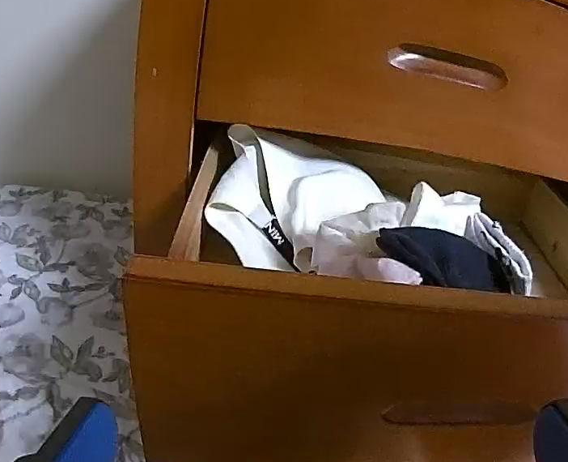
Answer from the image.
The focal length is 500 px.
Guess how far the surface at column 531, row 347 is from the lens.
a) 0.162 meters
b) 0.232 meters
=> b
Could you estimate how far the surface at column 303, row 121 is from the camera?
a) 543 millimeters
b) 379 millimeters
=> b
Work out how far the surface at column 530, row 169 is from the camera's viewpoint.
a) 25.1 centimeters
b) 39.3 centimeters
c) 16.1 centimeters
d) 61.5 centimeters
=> b
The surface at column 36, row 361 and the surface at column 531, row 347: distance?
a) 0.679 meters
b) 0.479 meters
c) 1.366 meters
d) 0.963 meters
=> b
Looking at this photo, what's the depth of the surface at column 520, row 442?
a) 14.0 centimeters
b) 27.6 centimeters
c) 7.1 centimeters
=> b
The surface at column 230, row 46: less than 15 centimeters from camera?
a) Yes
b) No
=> b
